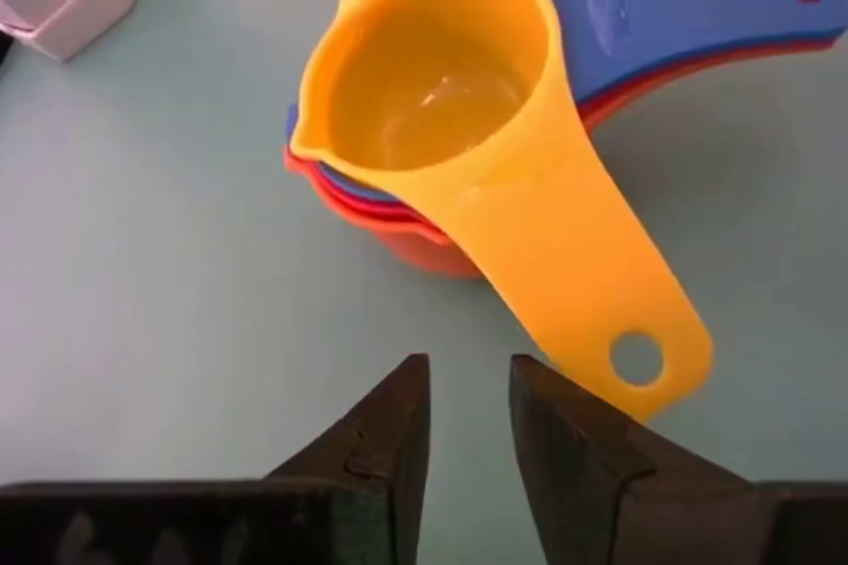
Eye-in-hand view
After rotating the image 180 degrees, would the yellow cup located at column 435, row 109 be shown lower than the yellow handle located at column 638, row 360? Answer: Yes
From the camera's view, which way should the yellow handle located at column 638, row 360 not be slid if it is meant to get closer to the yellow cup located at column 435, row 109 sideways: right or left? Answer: Right
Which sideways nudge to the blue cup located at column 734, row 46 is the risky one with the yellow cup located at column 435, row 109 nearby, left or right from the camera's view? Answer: Left
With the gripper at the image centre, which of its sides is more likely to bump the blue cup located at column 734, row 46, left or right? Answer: Right
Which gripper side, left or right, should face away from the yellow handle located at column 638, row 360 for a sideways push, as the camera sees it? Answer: Left
